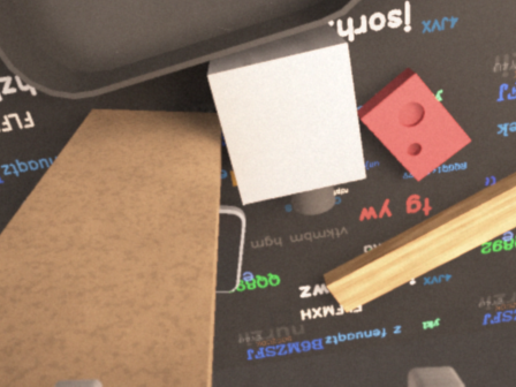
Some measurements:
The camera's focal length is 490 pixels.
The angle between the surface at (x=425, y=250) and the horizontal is 0°.
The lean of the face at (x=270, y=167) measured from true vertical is 90°.
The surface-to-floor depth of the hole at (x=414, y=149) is 5 mm.
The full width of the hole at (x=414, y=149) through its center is 9 mm.
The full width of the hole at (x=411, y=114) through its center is 17 mm.
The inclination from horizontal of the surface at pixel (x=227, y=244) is 0°.
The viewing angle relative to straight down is 30°.
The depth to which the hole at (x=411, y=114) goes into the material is 4 mm.
